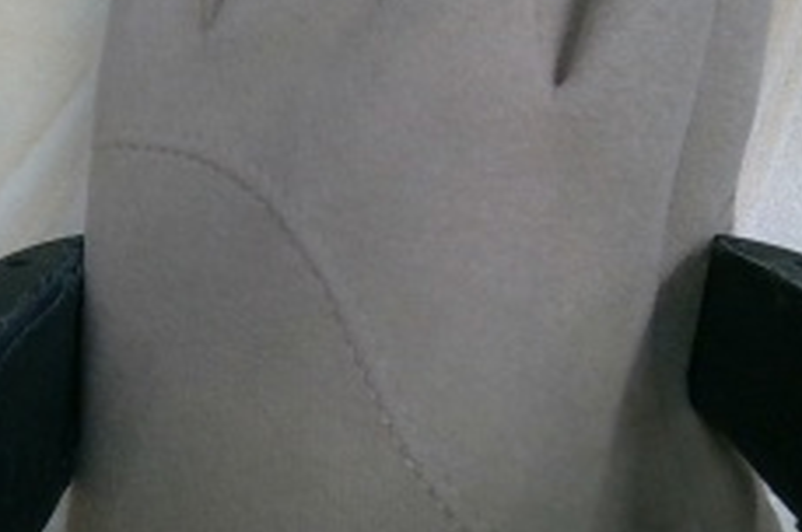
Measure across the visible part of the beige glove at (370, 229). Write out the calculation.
Actual size ~ 8.0 cm
Endpoints: (89, 229), (719, 229)
Apparent size = 719 - 89 = 630 px
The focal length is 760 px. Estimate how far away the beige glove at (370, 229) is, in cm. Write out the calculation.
Distance = focal length * actual size / apparent size = 760 * 8.0 / 630 = 9.7 cm
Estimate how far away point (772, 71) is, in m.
0.128
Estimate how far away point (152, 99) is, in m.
0.103
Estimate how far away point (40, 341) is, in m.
0.078
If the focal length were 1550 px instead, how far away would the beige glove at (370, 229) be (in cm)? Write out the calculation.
Distance = focal length * actual size / apparent size = 1550 * 8.0 / 630 = 19.7 cm
